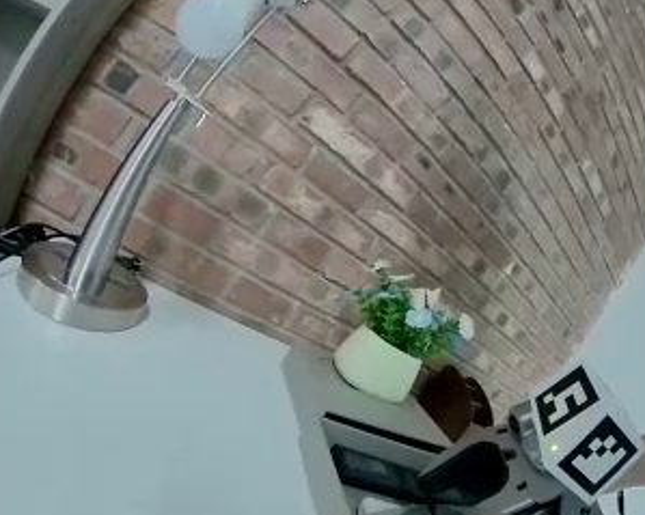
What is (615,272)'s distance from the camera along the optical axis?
0.833 metres

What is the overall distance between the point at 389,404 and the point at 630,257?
3.521ft

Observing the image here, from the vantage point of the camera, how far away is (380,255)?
2.019ft

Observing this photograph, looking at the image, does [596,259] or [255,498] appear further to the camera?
[596,259]

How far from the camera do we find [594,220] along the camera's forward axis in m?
0.746

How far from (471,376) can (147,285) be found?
0.742m

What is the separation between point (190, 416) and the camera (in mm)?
282

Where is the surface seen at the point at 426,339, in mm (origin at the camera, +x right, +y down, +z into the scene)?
(145, 114, 441)

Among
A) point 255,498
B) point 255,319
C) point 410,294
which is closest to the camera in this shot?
point 255,498

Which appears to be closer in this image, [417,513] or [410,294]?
[417,513]

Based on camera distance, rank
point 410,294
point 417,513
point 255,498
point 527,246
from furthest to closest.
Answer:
point 527,246
point 410,294
point 255,498
point 417,513

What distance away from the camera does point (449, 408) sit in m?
0.604

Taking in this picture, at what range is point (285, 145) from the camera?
0.537 m

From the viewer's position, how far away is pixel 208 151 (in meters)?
0.513

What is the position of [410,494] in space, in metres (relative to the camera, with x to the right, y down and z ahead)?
(0.084, 0.256, 0.284)

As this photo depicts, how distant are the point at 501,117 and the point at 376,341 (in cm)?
52.7

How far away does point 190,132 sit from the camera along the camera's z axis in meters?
0.501

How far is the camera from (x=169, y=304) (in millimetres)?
488

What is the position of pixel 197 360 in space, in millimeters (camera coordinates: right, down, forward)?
(-152, 114, 383)

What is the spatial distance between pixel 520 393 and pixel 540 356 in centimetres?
13.9

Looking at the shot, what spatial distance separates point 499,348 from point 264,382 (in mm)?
643

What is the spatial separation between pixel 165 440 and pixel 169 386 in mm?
76
